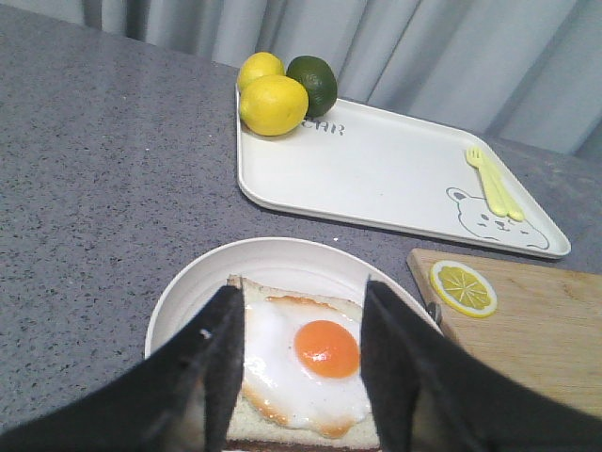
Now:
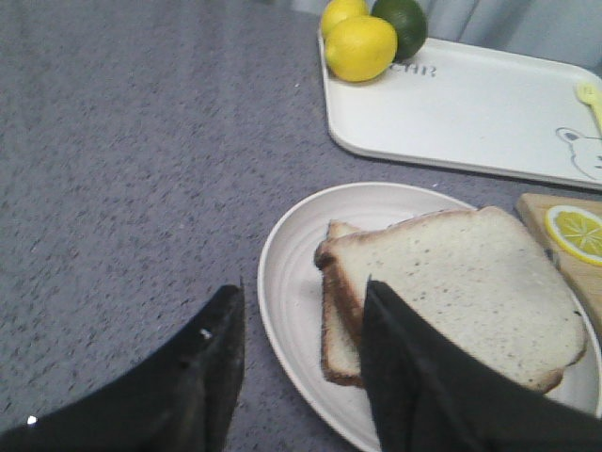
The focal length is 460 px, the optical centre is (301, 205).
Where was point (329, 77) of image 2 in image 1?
[242, 130]
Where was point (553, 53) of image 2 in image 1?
[451, 117]
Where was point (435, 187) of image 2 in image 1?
[335, 242]
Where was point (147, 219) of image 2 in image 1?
[33, 274]
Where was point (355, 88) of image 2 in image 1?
[267, 141]
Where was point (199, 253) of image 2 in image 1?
[87, 312]
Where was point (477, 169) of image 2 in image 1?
[375, 225]
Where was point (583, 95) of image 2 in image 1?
[471, 158]
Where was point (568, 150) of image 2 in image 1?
[456, 208]
